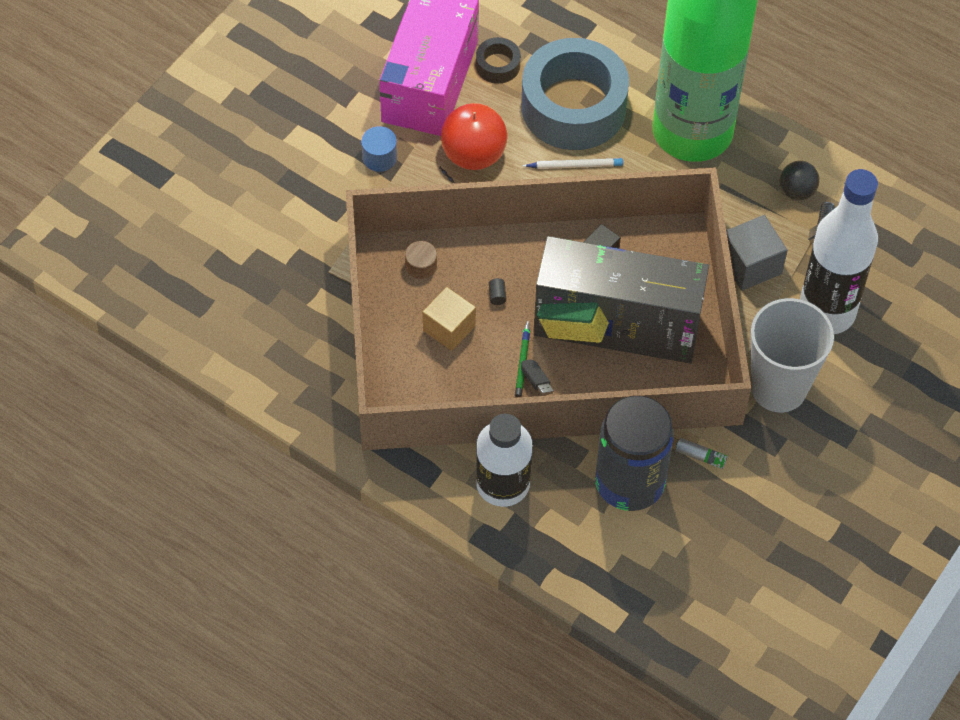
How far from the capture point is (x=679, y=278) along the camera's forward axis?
2.241m

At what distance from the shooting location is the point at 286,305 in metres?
2.343

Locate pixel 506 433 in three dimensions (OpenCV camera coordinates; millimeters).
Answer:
(25, 69, 2142)

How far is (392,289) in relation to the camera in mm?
2348

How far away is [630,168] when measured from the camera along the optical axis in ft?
7.973

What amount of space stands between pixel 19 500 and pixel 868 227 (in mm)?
1357

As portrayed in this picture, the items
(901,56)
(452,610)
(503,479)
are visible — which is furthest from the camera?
(901,56)

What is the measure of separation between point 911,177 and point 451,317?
4.145 ft

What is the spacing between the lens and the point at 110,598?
9.826 feet

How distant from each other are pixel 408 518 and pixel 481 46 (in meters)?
0.567

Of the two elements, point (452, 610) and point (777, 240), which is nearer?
point (777, 240)

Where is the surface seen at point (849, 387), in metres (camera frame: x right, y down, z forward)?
(0.373, 0.028, 2.301)

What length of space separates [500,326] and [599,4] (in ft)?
4.218

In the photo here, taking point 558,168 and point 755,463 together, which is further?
point 558,168

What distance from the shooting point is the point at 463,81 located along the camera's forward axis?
2481 millimetres

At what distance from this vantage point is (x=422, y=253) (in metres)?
2.343

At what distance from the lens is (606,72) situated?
2445 millimetres
